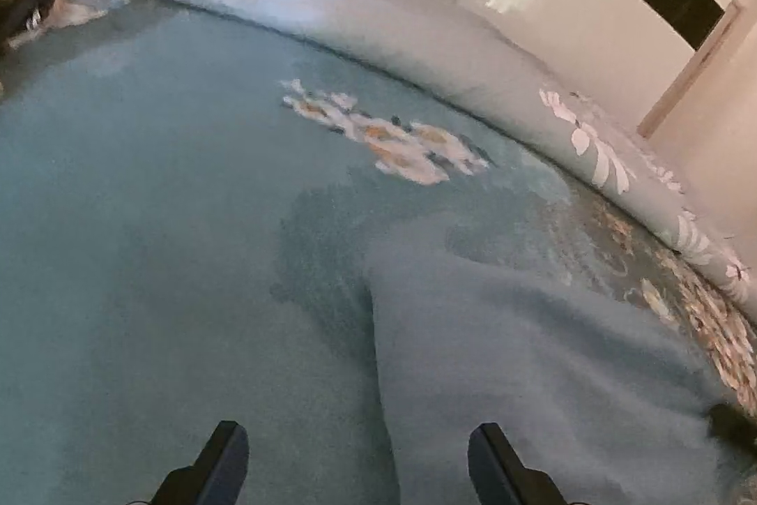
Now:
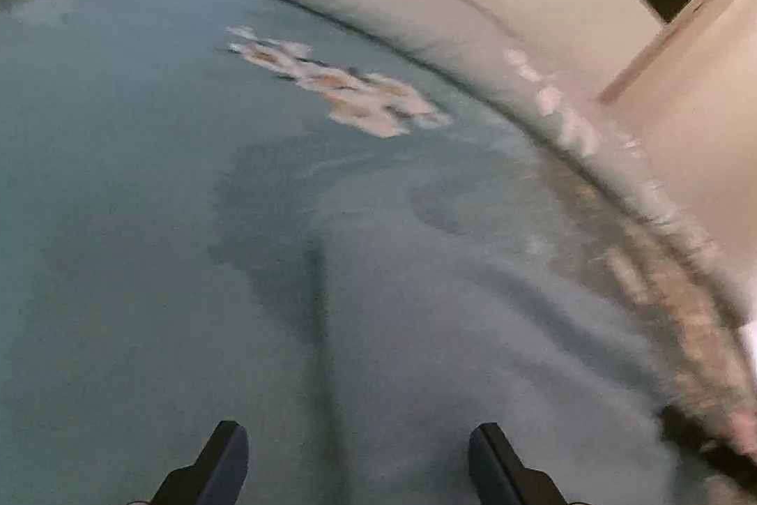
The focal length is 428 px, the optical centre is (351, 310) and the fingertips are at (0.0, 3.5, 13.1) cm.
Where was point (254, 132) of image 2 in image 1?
[304, 179]
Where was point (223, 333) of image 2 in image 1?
[281, 359]
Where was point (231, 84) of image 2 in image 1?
[283, 135]
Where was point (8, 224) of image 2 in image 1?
[81, 258]
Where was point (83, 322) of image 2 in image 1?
[152, 347]
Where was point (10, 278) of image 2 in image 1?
[83, 306]
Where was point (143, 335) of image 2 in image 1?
[208, 360]
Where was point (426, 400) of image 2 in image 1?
[464, 411]
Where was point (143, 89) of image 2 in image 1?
[205, 141]
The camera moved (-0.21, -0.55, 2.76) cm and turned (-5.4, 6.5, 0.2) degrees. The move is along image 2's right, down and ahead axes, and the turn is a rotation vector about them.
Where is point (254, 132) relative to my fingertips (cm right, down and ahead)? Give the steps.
Same point in image 1: (304, 179)
Lens distortion: too large to triangulate
Depth ≈ 25.3 cm
Right of the camera ≈ -6.3 cm
Down from the camera ≈ -11.4 cm
From the fingertips = (right, down, depth) - fingertips = (-6.3, -11.4, 25.3) - (0.0, 3.5, 13.1) = (-6.3, -14.9, 12.2) cm
Is that point where the fingertips would close? no
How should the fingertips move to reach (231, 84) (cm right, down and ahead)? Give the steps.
Same point in image 1: (283, 135)
Lens distortion: too large to triangulate
Depth ≈ 27.5 cm
Right of the camera ≈ -8.9 cm
Down from the camera ≈ -16.7 cm
From the fingertips = (right, down, depth) - fingertips = (-8.9, -16.7, 27.5) - (0.0, 3.5, 13.1) = (-8.9, -20.2, 14.4) cm
Is that point where the fingertips would close? no
